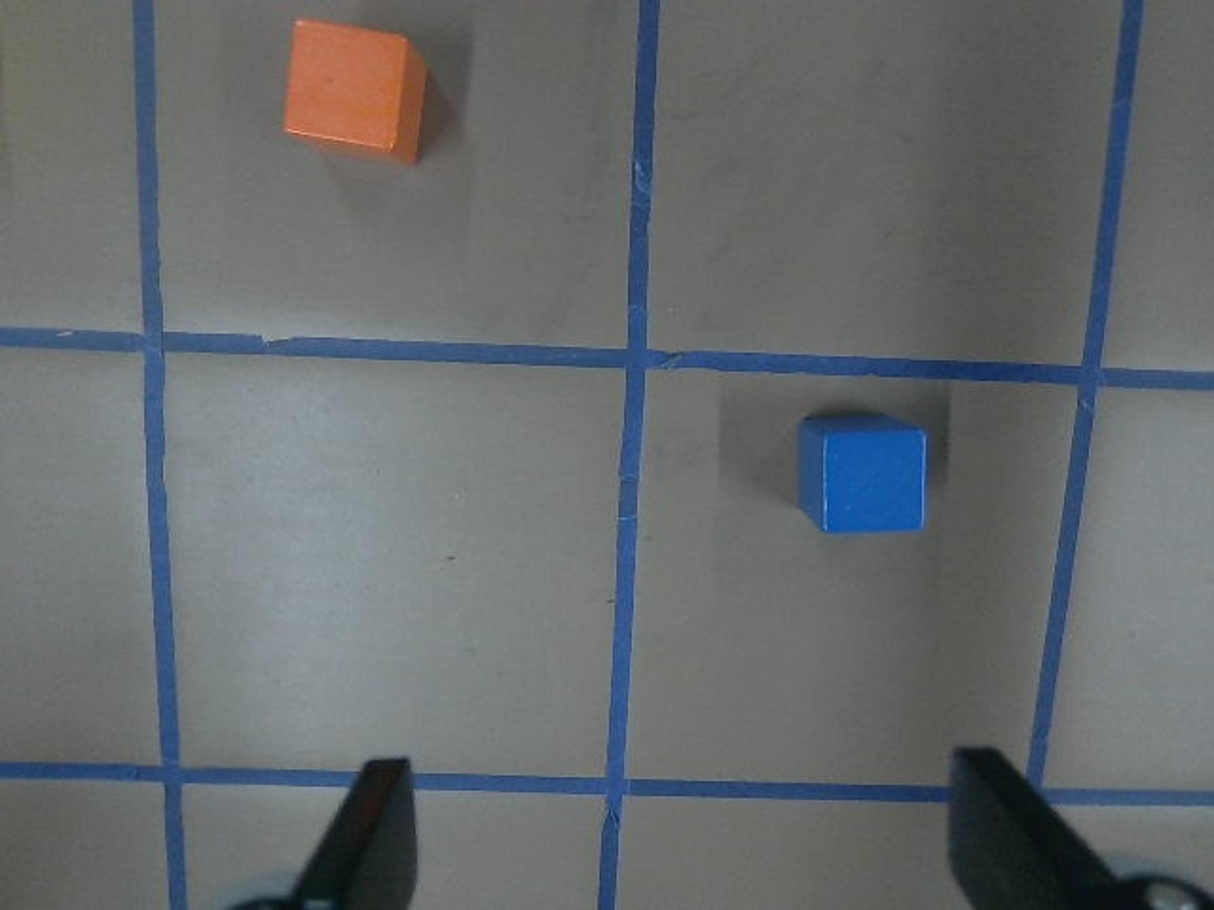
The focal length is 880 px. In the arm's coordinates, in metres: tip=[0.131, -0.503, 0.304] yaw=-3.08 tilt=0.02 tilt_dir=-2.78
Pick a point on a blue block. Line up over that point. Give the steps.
Blue block: pixel (862, 463)
Going straight down, the gripper lands at: (623, 505)
Offset right in the image ≈ 0.111 m
Offset up in the image ≈ 0.025 m
Image right, in the arm's axes = (cos(yaw), sin(yaw)) = (cos(-3.08), sin(-3.08)) = (-0.998, -0.062)
Image up, in the arm's axes = (-sin(yaw), cos(yaw)) = (0.062, -0.998)
Move = offset right · image right + offset up · image up = 0.111 · (-0.998, -0.062) + 0.025 · (0.062, -0.998) = (-0.109, -0.032) m
Target = tip + move = (0.131, -0.503) + (-0.109, -0.032) = (0.022, -0.535) m
Length of the move = √((-0.109)² + (-0.032)²) = 0.114 m
Lined up before the move (within 0.02 m)? 0.114 ≥ 0.02, so no
